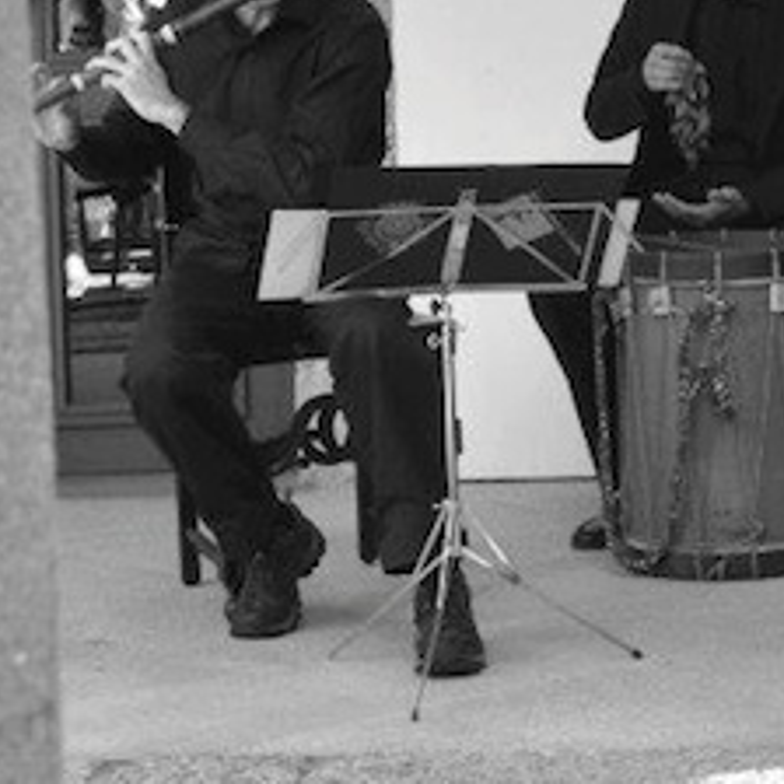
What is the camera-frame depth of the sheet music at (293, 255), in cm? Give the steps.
Edge pixels: (299, 209), (286, 302)
Physical size parallel to the image plane ≈ 13.2 cm
Size in the image = √((299 − 286)² + (302 − 209)²) = 94 px
Focal length ≈ 5150 px
Distance = focal length × physical size / size in the image = 5150 × 13.2 / 94 = 723.2 cm
